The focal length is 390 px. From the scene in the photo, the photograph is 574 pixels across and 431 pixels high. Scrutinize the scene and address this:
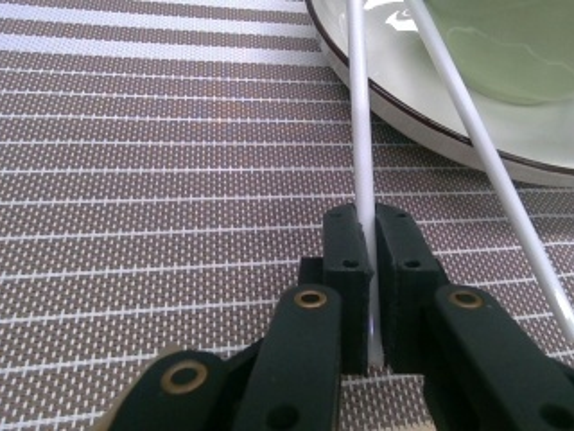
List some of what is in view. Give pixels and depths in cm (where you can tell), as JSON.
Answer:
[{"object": "pale saucer", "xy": [573, 142], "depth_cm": 15.8}, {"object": "white chopstick", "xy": [357, 108]}, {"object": "striped placemat", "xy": [124, 180], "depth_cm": 13.7}]

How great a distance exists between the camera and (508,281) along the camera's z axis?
12.7 cm

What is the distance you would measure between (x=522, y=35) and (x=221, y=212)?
122 millimetres

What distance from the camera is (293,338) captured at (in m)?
0.062

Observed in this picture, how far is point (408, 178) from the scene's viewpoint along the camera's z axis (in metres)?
0.149

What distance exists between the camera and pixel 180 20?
191 millimetres

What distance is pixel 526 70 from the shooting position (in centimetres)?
14.1

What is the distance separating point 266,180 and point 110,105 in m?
0.069

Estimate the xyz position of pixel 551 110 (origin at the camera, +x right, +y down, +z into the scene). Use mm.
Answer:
(122, -49, 168)

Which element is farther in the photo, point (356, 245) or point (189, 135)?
point (189, 135)

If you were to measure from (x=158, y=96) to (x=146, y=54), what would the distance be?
0.028m

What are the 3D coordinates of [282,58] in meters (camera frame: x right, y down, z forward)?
(-0.002, -0.074, 0.183)

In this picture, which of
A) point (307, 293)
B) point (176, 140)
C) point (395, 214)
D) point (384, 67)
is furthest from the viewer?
point (384, 67)

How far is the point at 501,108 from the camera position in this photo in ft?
0.541

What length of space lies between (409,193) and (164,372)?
11.2cm

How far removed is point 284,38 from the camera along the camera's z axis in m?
0.191

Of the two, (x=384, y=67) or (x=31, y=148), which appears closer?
(x=31, y=148)

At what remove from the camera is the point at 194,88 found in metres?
0.165
